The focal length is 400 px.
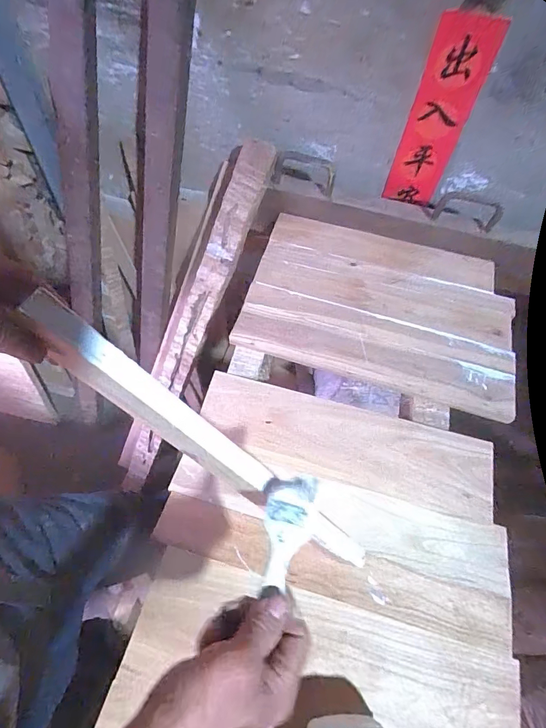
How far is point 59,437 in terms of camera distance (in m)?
1.382

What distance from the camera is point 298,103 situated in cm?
75.5

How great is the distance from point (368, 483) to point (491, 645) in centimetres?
23.2

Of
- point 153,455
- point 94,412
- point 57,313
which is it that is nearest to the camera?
point 57,313

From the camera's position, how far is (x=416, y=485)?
582 millimetres

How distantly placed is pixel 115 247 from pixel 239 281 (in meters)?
0.336

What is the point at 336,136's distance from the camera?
0.781 meters

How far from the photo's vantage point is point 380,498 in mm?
571

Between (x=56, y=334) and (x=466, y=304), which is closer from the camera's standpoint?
(x=56, y=334)

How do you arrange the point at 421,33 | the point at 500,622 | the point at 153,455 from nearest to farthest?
the point at 500,622 → the point at 421,33 → the point at 153,455

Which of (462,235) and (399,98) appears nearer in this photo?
(399,98)

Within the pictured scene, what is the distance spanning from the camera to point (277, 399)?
2.083ft

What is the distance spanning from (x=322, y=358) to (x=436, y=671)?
0.443m

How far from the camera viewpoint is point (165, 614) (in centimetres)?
49.6

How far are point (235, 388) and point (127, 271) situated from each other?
0.602 m

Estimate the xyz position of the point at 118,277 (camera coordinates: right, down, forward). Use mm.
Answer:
(-410, -229, 1074)

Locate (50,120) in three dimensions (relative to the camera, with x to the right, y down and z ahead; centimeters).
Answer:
(-51.6, -56.4, 93.6)

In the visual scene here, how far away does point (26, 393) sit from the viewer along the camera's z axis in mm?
1190

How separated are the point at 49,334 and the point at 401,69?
69.1 cm

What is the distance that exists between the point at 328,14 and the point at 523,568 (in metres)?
1.267

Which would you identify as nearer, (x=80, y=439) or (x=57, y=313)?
(x=57, y=313)

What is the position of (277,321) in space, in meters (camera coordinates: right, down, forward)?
(0.008, -0.075, 0.717)

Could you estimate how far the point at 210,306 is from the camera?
90.8 cm
